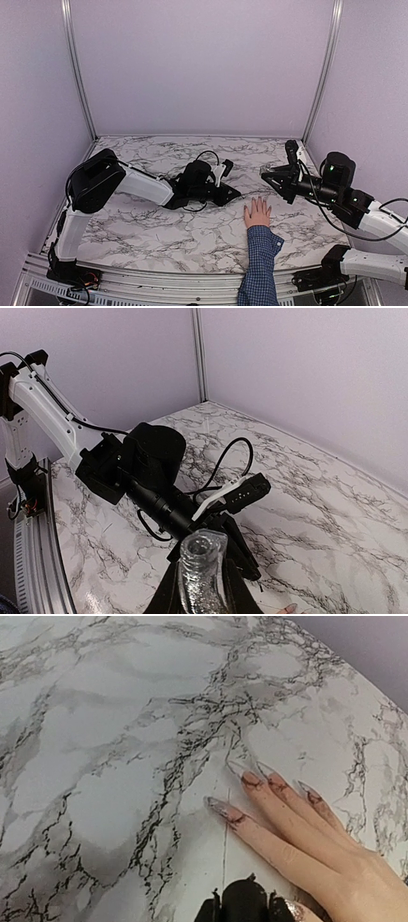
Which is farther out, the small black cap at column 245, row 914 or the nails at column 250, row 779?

nails

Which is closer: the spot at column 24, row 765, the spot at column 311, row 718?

spot at column 24, row 765

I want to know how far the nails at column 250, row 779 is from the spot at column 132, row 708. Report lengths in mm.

95

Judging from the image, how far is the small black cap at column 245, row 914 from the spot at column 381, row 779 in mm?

257

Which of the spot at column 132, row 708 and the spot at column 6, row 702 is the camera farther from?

spot at column 132, row 708

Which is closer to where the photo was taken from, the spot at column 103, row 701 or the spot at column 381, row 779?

spot at column 103, row 701

